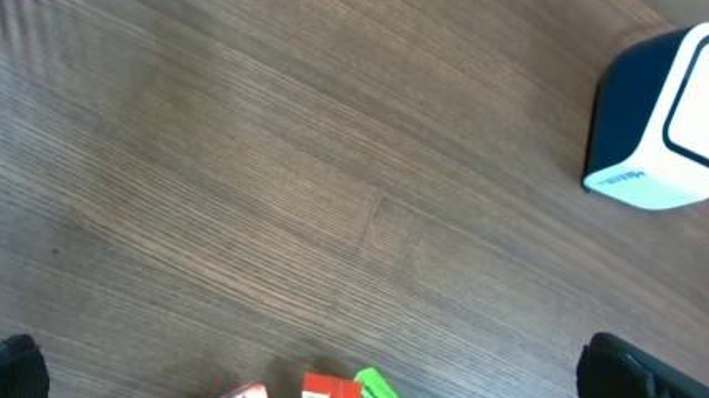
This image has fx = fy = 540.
- Can you tell me whether the point at (532, 293) or the point at (676, 245) is closer to the camera?
= point at (532, 293)
- please estimate depth for the point at (177, 194)
[cm] Roughly is fine. Digits only.
= 31
- Checking: how far is the point at (425, 66) from my camera right now in cm? Roughly is fine. Digits only.
= 39
- distance from camera to the point at (660, 93) in cm? Roughly is fine. Digits only.
= 38
- How distant is the point at (660, 93) from the point at (676, 245) in cm? Roughly is fine. Digits only.
= 16
- Guess how far the point at (532, 212) is from the lens. [cm] Roughly is fine. Digits only.
= 41
- the depth at the point at (404, 101) in cm? Roughly is fine. Digits only.
= 38
